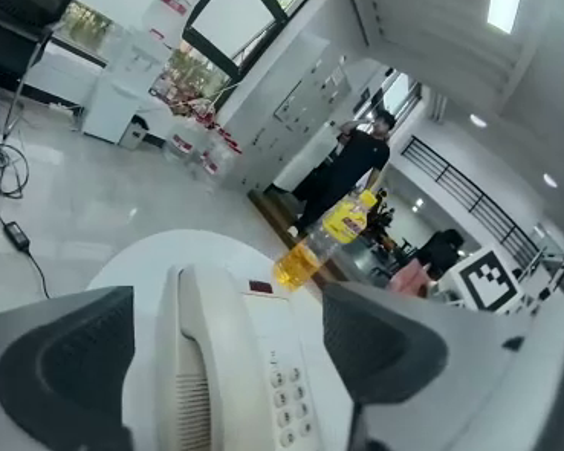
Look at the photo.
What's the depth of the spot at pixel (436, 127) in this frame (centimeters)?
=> 599.5
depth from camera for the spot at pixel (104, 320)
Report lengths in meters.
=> 0.057
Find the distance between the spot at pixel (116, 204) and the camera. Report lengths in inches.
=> 41.1
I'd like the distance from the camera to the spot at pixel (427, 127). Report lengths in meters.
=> 6.110
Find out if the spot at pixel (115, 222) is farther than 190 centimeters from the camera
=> no
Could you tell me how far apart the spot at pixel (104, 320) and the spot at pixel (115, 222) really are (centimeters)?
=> 119.3
